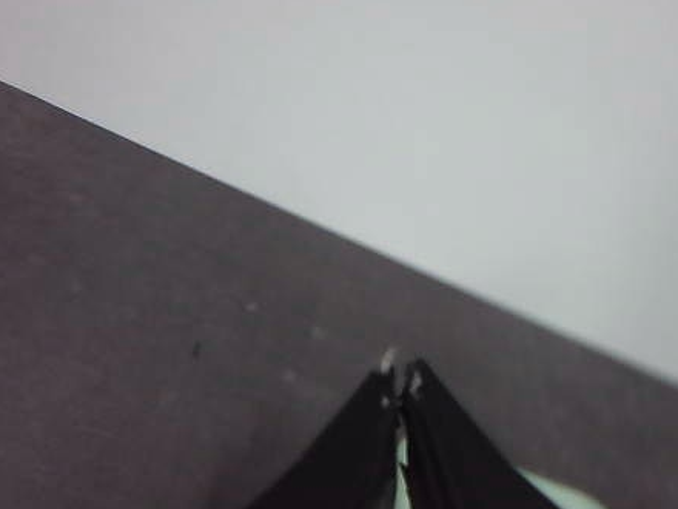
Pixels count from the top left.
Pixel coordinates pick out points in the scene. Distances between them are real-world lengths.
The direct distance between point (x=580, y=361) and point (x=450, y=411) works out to 77.2 cm.
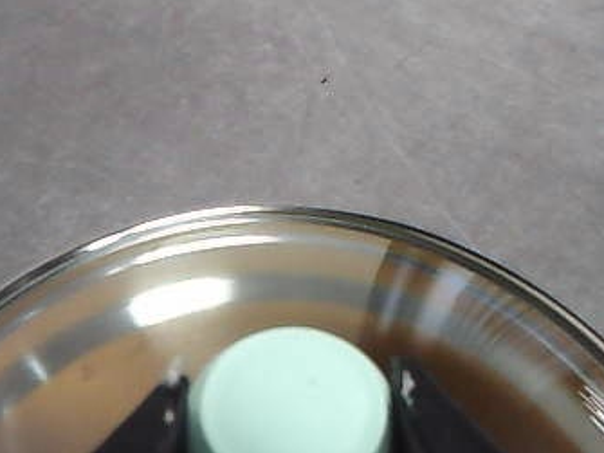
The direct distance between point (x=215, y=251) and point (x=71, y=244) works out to 21.5 cm.
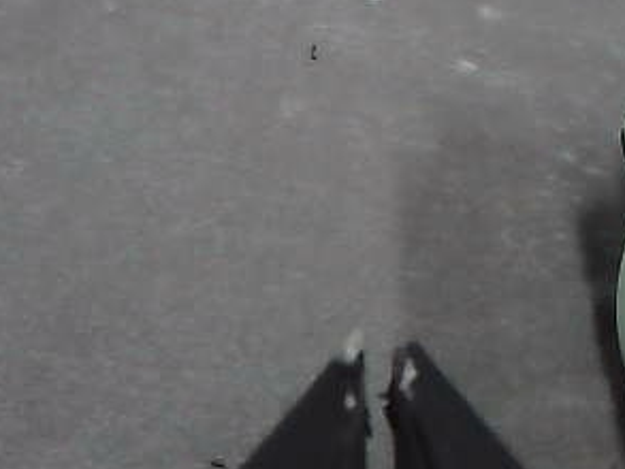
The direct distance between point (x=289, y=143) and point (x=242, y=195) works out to 4.1 cm.
